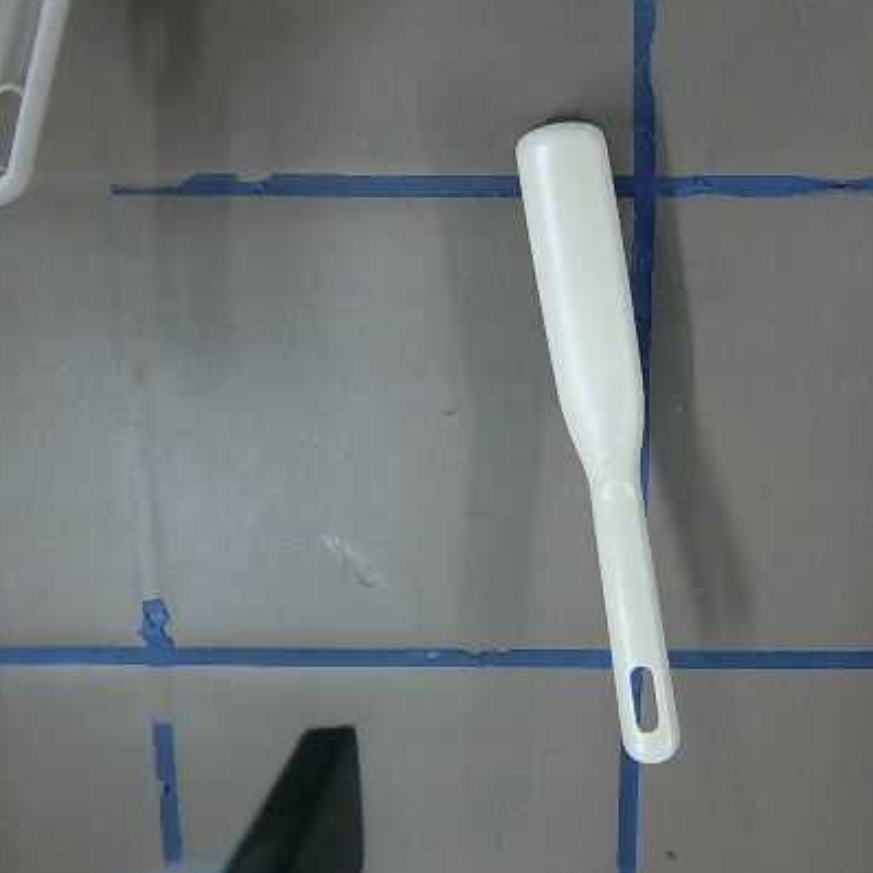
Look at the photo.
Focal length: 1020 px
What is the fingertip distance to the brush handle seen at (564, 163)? 31.5 cm.
